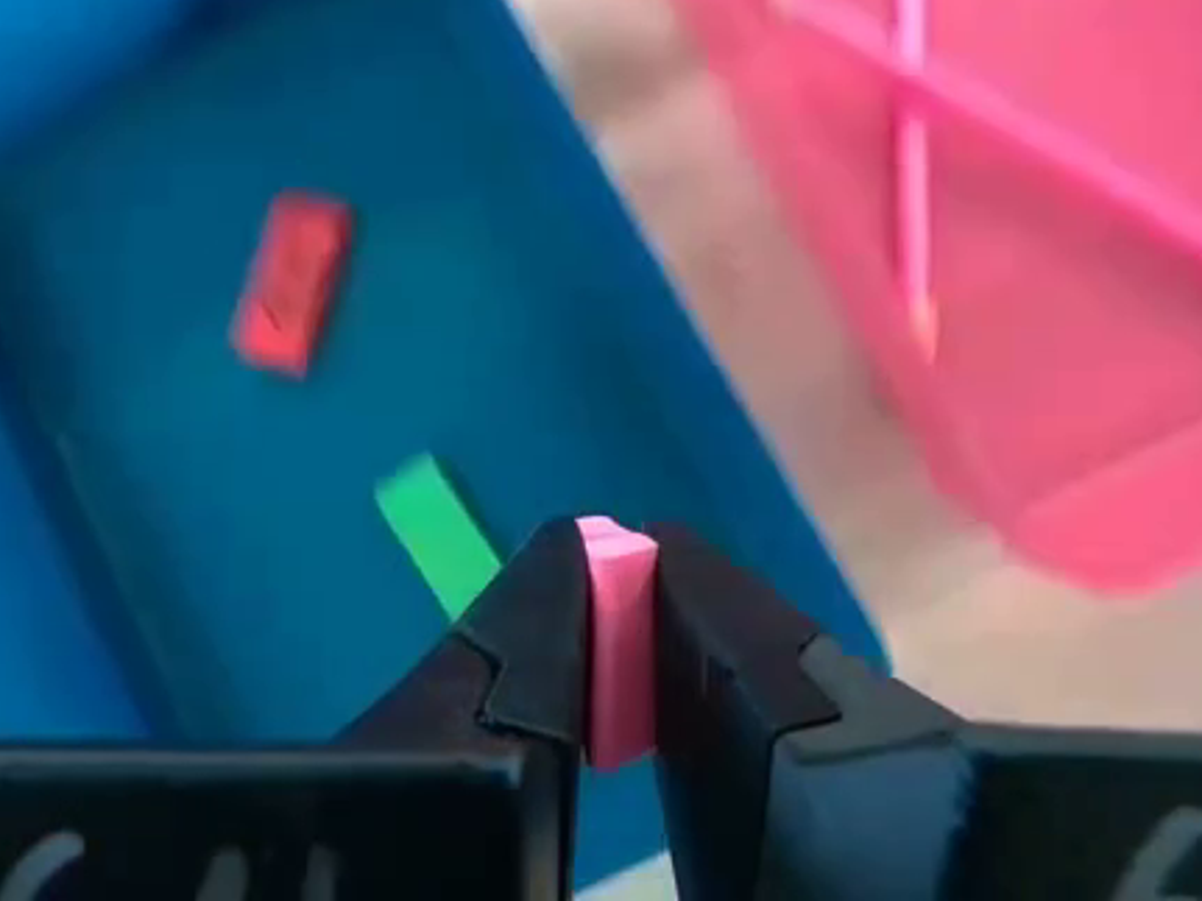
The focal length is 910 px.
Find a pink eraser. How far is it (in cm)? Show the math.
Position in the image: (612, 629)
Endpoints: (615, 521), (629, 760)
Size in pixels = √((629 − 615)² + (760 − 521)²) = 239 px
Physical size ≈ 2.5 cm
Depth = focal length × physical size ÷ size in pixels = 910 × 2.5 ÷ 239 = 9.5 cm
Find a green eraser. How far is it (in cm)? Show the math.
Position in the image: (439, 536)
Endpoints: (411, 553), (469, 514)
Size in pixels = √((469 − 411)² + (553 − 514)²) = 70 px
Physical size ≈ 2.0 cm
Depth = focal length × physical size ÷ size in pixels = 910 × 2.0 ÷ 70 = 26.0 cm
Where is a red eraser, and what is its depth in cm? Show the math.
Position in the image: (288, 285)
Endpoints: (264, 370), (320, 198)
Size in pixels = √((320 − 264)² + (370 − 198)²) = 181 px
Physical size ≈ 5.2 cm
Depth = focal length × physical size ÷ size in pixels = 910 × 5.2 ÷ 181 = 26.1 cm
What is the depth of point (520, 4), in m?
0.27
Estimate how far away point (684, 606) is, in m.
0.08
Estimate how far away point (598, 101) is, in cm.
26.0
